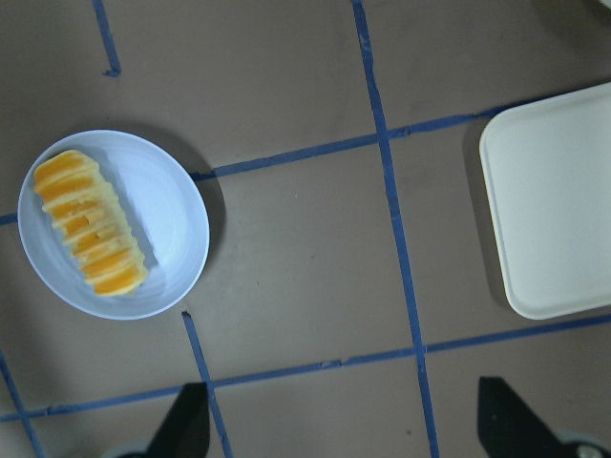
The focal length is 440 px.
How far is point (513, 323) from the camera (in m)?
0.48
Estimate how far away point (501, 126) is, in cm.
42.8
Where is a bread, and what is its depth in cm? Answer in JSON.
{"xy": [81, 200], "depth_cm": 43.2}
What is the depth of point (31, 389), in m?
0.53
